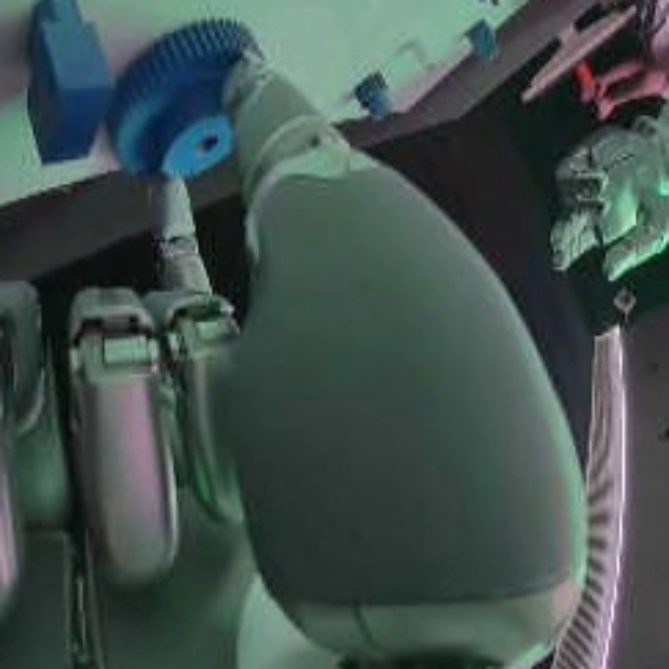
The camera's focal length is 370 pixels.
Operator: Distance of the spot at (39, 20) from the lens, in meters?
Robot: 0.048 m
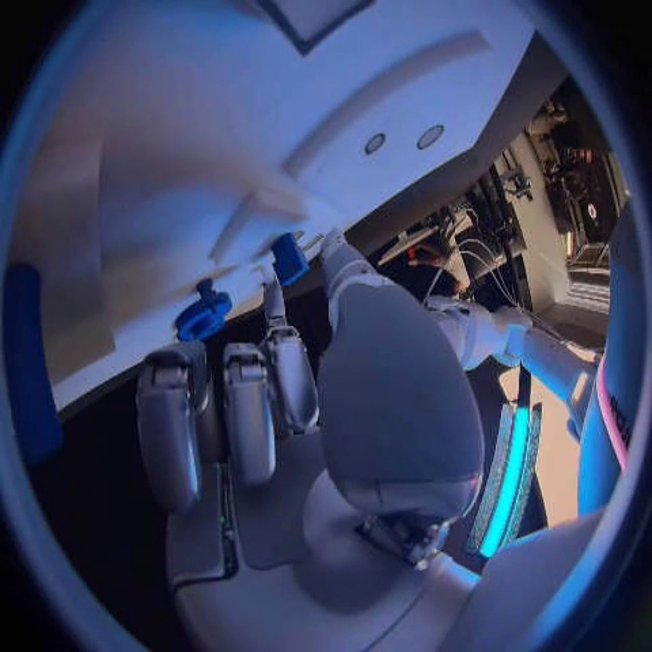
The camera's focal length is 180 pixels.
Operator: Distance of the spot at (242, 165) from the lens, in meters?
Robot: 0.061 m
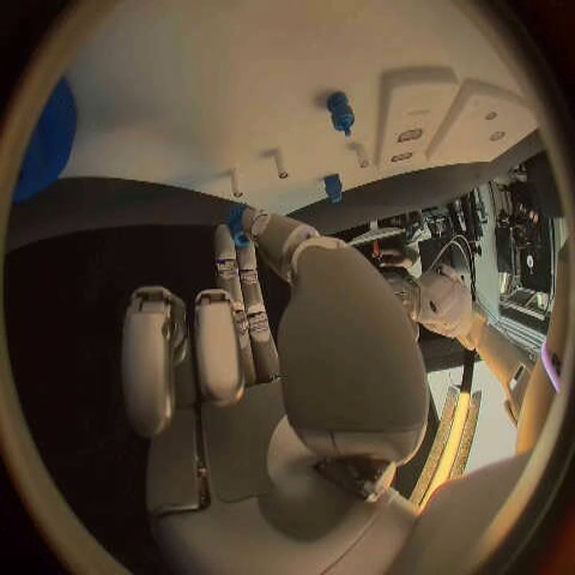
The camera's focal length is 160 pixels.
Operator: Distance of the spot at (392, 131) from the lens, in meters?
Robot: 0.088 m
